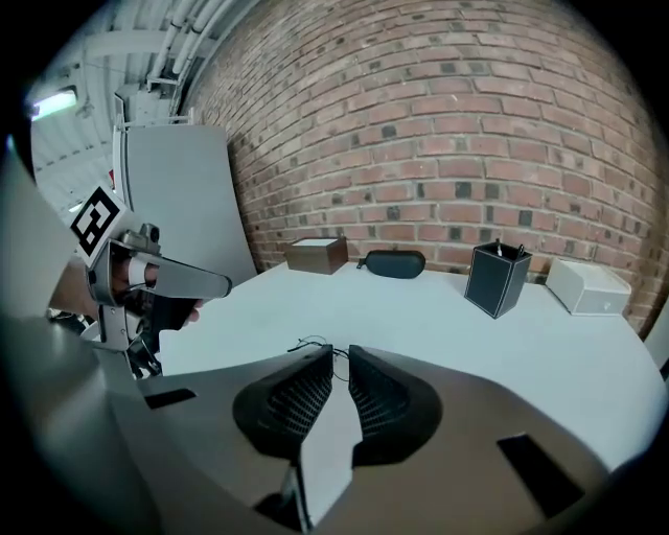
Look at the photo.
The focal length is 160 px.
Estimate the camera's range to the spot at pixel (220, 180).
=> 61.1 cm or so.
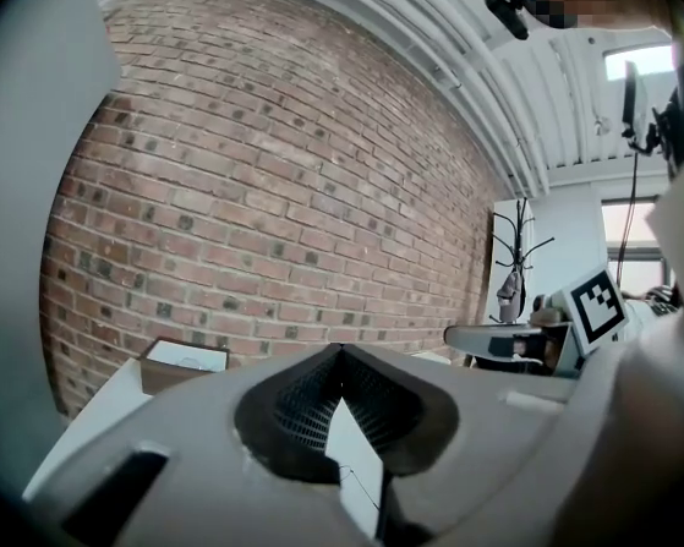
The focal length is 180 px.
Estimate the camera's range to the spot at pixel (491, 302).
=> 113.5 cm or so.
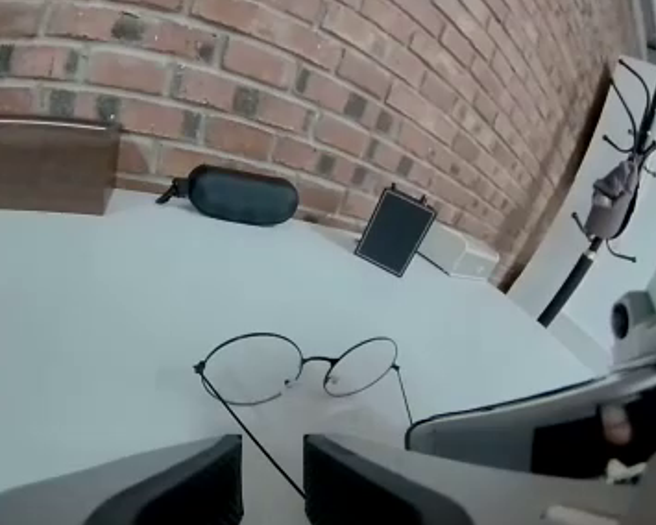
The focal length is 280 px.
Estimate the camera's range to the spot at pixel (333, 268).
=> 37.8 cm or so.
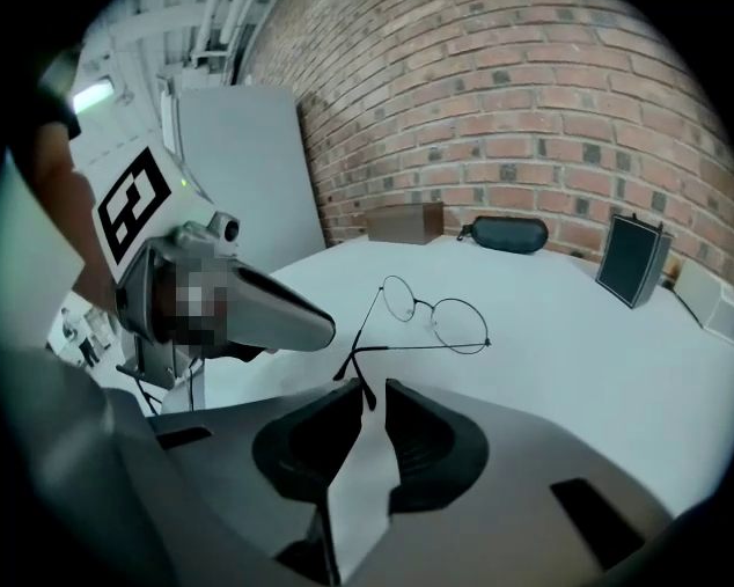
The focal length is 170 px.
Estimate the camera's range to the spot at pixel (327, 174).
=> 70.5 cm or so.
